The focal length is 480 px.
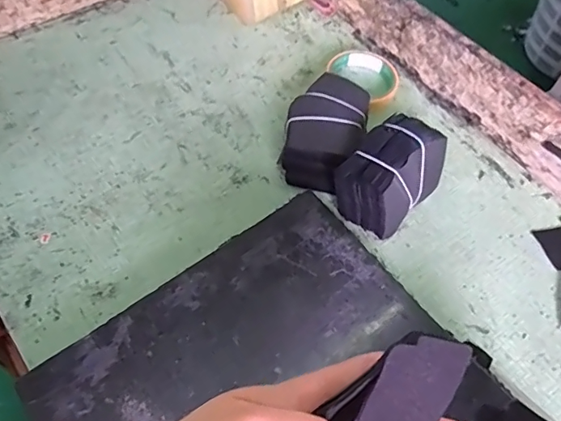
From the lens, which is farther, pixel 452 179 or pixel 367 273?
pixel 452 179

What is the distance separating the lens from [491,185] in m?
0.536

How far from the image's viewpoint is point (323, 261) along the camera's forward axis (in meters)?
0.439

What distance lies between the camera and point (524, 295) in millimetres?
465

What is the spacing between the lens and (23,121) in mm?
539

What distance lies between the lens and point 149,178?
1.660 ft

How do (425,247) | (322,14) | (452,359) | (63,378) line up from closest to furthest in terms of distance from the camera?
1. (452,359)
2. (63,378)
3. (425,247)
4. (322,14)

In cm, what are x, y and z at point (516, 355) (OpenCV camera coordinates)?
(21.2, 13.0, 43.2)

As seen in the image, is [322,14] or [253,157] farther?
[322,14]

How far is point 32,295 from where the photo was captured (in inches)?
16.95

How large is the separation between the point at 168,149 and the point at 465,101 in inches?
13.90

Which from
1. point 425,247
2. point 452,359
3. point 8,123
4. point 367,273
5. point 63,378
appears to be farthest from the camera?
point 8,123

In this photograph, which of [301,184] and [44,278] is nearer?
[44,278]

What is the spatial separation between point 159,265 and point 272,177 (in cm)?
15.0

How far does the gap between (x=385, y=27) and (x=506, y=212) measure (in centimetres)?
28.2

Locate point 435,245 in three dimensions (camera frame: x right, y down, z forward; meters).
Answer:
(0.156, 0.036, 0.488)

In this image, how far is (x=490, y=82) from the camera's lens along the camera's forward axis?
53.6 centimetres

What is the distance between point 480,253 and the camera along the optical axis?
488 millimetres

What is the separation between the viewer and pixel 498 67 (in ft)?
1.723

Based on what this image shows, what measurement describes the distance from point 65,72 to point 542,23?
1941 mm

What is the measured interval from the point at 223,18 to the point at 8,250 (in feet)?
1.329

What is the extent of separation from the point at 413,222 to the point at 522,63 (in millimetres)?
1990

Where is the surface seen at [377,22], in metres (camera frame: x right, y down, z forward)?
(0.126, -0.245, 0.628)
